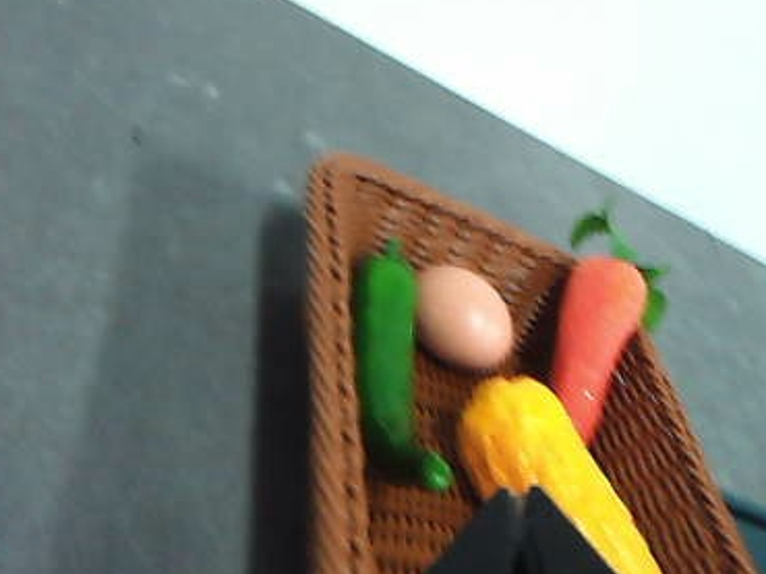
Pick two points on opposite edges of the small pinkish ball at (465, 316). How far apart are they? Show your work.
Actual span ≈ 4.8 cm
Opposite edges: (465, 268), (465, 369)
Span in the image = 369 - 268 = 101 px
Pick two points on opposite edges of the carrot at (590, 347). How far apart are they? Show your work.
Actual span ≈ 3.4 cm
Opposite edges: (555, 341), (622, 354)
Span in the image = √((622 - 555)² + (354 - 341)²) = 68 px
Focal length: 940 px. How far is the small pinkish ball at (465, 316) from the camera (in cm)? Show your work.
Depth = focal length × actual span / span in the image = 940 × 4.8 / 101 = 44.7 cm
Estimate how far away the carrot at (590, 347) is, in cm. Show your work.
Depth = focal length × actual span / span in the image = 940 × 3.4 / 68 = 47.0 cm
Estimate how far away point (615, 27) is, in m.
0.790
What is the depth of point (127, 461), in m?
0.319
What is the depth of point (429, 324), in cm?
43.0
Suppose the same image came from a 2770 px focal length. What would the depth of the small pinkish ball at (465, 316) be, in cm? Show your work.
Depth = focal length × actual span / span in the image = 2770 × 4.8 / 101 = 131.6 cm
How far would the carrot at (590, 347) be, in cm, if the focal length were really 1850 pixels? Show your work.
Depth = focal length × actual span / span in the image = 1850 × 3.4 / 68 = 92.5 cm
